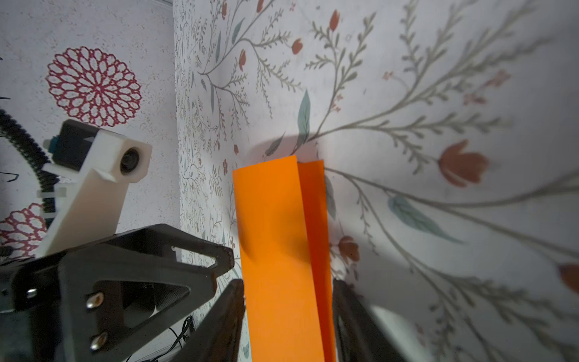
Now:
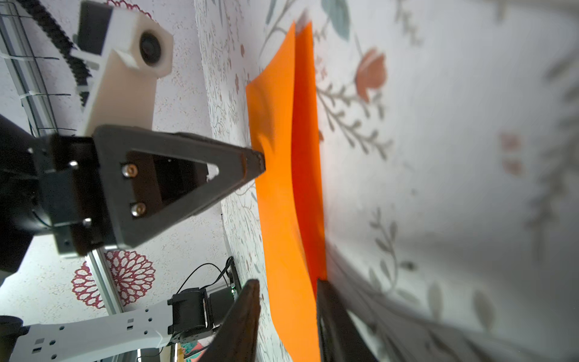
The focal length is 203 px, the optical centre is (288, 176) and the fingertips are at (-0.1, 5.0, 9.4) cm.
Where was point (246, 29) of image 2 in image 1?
[242, 138]
